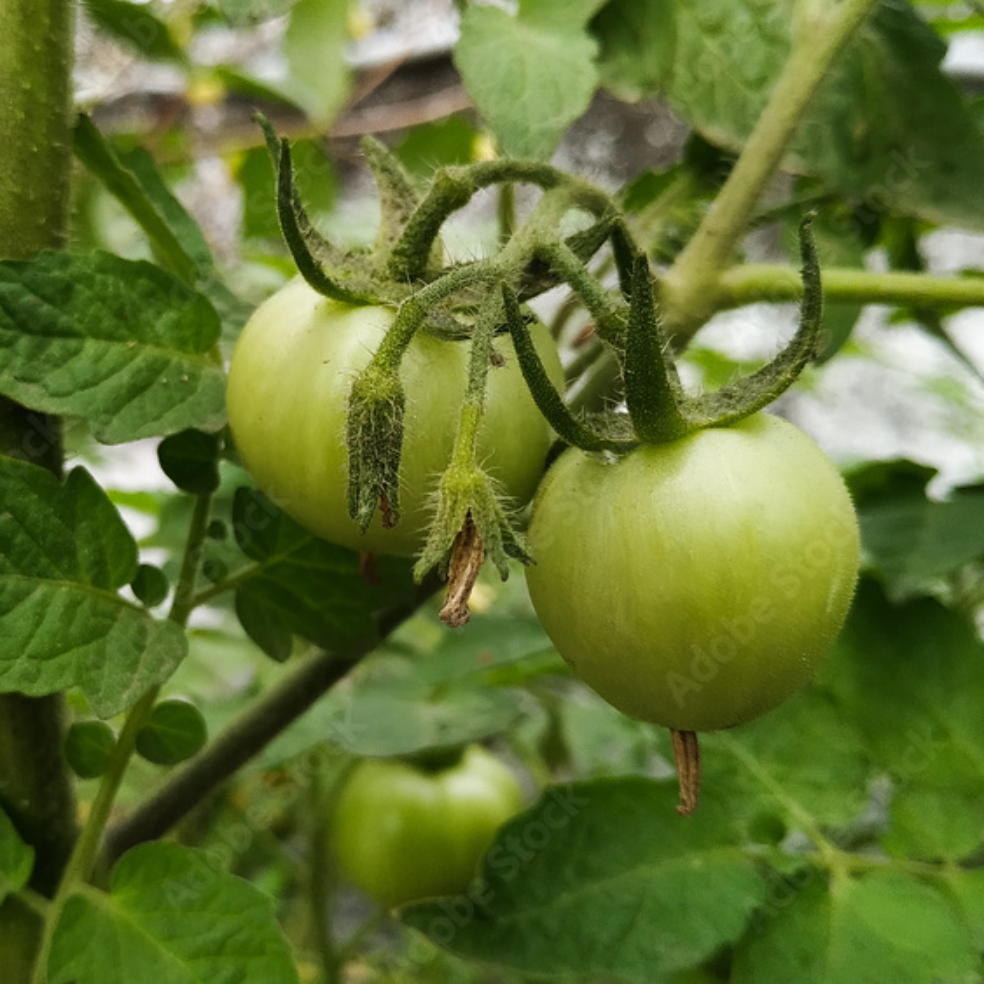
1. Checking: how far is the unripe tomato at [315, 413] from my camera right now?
~19.9 centimeters
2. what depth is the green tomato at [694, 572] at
~18.6 centimeters
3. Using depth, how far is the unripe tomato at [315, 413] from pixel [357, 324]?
~1.4 centimeters
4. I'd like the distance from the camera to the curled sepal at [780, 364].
~19.5 centimeters
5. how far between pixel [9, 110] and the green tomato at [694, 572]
~12.4 centimeters
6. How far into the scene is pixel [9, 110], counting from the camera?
~21.9 centimeters
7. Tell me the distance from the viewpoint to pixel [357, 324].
~20.0 centimeters
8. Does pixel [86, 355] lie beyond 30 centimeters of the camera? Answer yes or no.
no
